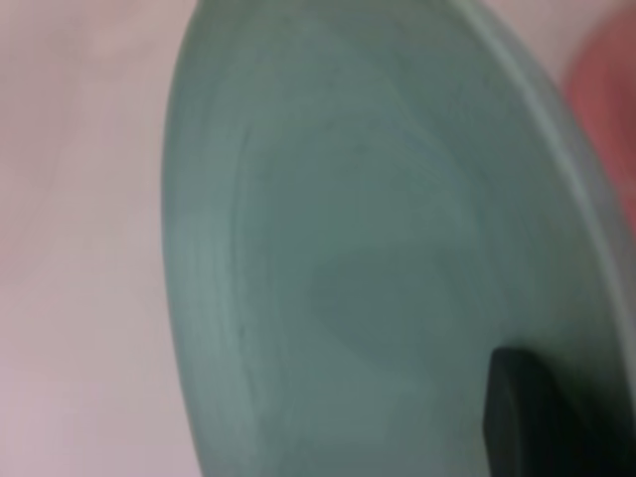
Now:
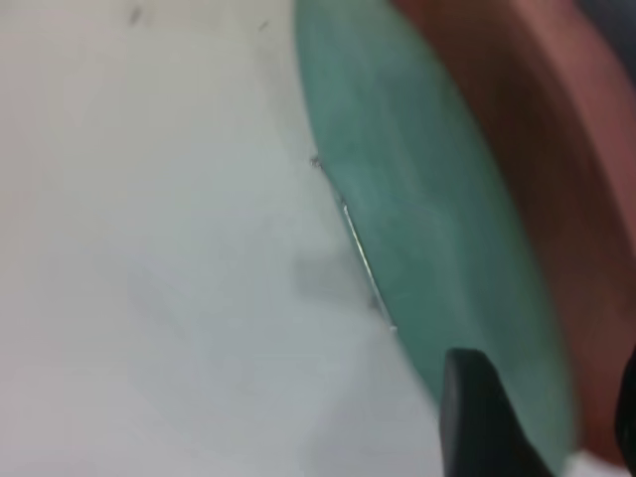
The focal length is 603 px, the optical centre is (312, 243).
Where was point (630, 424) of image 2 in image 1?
on the gripper
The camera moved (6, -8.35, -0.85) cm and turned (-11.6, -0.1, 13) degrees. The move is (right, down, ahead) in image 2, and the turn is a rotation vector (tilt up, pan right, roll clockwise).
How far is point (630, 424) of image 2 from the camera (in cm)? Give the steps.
Match in image 1: it moves with the camera, so can't triangulate
Estimated depth ≈ 12.3 cm
